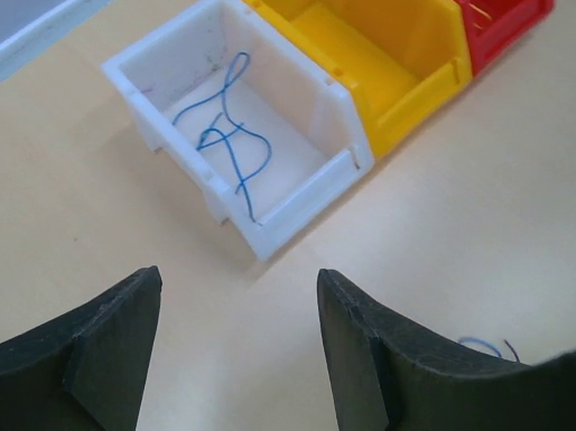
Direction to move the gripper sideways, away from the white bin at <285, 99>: left.
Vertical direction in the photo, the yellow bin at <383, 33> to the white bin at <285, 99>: down.
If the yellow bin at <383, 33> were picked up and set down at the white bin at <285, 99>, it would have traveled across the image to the left.
